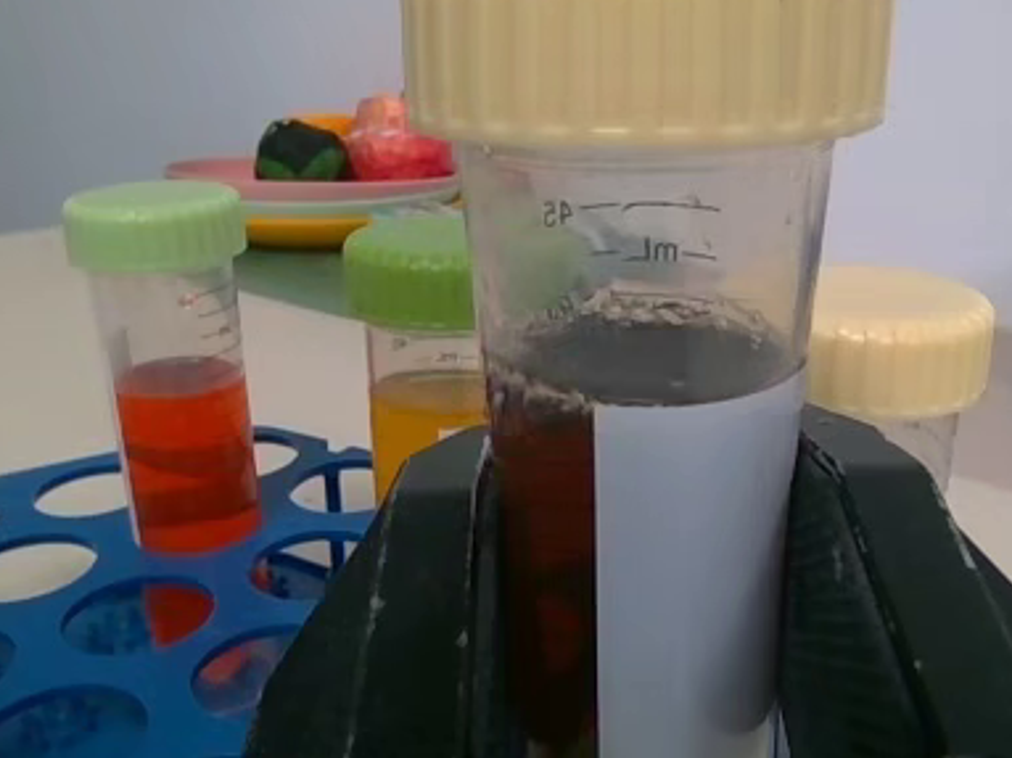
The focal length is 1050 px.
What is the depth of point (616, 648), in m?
0.076
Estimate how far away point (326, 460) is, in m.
0.258
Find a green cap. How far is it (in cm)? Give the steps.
Pixel: (133, 228)
Edges: (64, 225), (244, 225)
Size in pixels = 244 - 64 = 180 px
Physical size ≈ 3.4 cm
Distance = focal length × physical size / size in pixels = 1050 × 3.4 / 180 = 19.8 cm
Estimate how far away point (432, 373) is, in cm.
17.9
